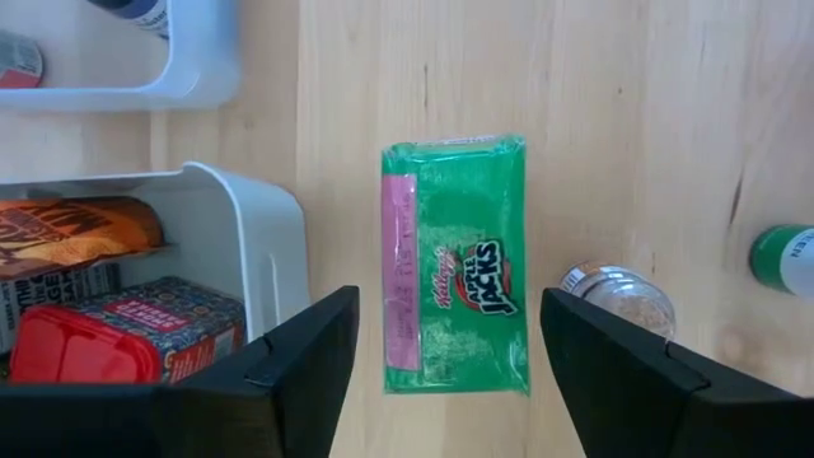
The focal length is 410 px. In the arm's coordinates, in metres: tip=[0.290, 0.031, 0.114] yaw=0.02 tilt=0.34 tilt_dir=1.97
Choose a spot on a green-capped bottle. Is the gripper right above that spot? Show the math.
Green-capped bottle: pixel (781, 256)
Going straight down, the gripper lands at: (448, 304)
Error right in the picture ≈ 0.153 m
Error up in the picture ≈ 0.005 m
Picture right, in the arm's axes = (cos(yaw), sin(yaw)) = (cos(0.02), sin(0.02)) = (1.000, 0.020)
Picture up, in the arm's axes = (-sin(yaw), cos(yaw)) = (-0.020, 1.000)
Move = error right · picture right + error up · picture up = 0.153 · (1.000, 0.020) + 0.005 · (-0.020, 1.000) = (0.153, 0.008) m
Target = tip + move = (0.290, 0.031) + (0.153, 0.008) = (0.443, 0.039) m
Distance to move = √(0.153² + 0.008²) = 0.153 m
Lined up (within 0.02 m)? 0.153 ≥ 0.02, so no
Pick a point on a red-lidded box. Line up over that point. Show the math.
Red-lidded box: pixel (145, 335)
Going straight down, the gripper lands at: (448, 304)
Error right in the picture ≈ -0.137 m
Error up in the picture ≈ -0.028 m
Picture right, in the arm's axes = (cos(yaw), sin(yaw)) = (cos(0.02), sin(0.02)) = (1.000, 0.020)
Picture up, in the arm's axes = (-sin(yaw), cos(yaw)) = (-0.020, 1.000)
Move = error right · picture right + error up · picture up = -0.137 · (1.000, 0.020) + (-0.028) · (-0.020, 1.000) = (-0.136, -0.031) m
Target = tip + move = (0.290, 0.031) + (-0.136, -0.031) = (0.154, 0.000) m
Distance to move = √((-0.136)² + (-0.031)²) = 0.139 m
Already lined up (within 0.02 m)? 0.139 ≥ 0.02, so no
